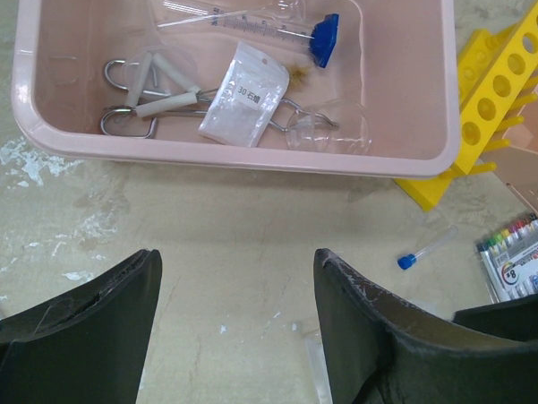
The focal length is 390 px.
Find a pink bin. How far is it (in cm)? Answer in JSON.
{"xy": [388, 72], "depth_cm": 34.6}
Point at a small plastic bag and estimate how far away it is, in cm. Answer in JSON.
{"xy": [254, 83], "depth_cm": 35.6}
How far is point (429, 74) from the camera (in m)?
0.295
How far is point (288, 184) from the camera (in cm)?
39.4
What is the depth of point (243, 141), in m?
0.372
